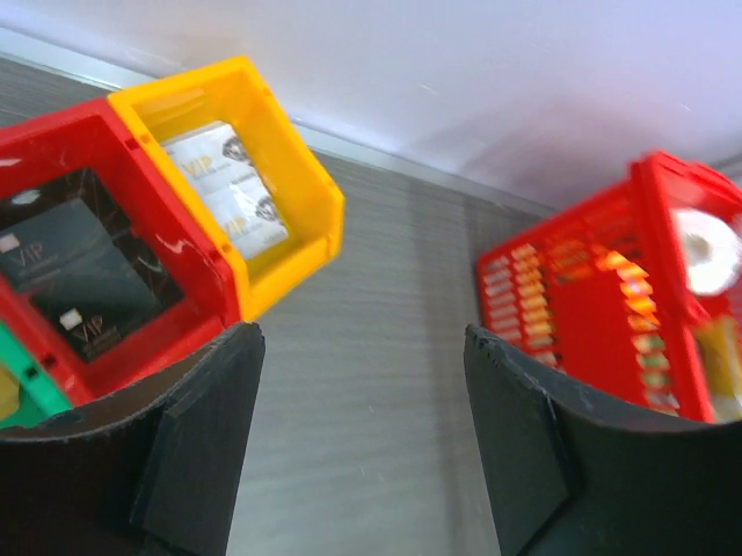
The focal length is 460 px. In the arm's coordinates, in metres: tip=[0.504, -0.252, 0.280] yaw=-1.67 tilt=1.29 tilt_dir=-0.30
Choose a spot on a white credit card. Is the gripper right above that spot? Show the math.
White credit card: pixel (210, 155)
Where the gripper would land: (170, 398)
Gap right in the image ≈ -0.001 m
Gap up in the image ≈ 0.203 m
Image right, in the arm's axes = (cos(yaw), sin(yaw)) = (cos(-1.67), sin(-1.67)) = (-0.099, -0.995)
Image up, in the arm's axes = (-sin(yaw), cos(yaw)) = (0.995, -0.099)
Move = gap right × image right + gap up × image up = -0.001 × (-0.099, -0.995) + 0.203 × (0.995, -0.099) = (0.202, -0.019) m
Goal = tip + move = (0.504, -0.252) + (0.202, -0.019) = (0.706, -0.271) m
Distance to move = √(0.202² + (-0.019)²) = 0.203 m
Lined up (within 0.02 m)? 0.203 ≥ 0.02, so no
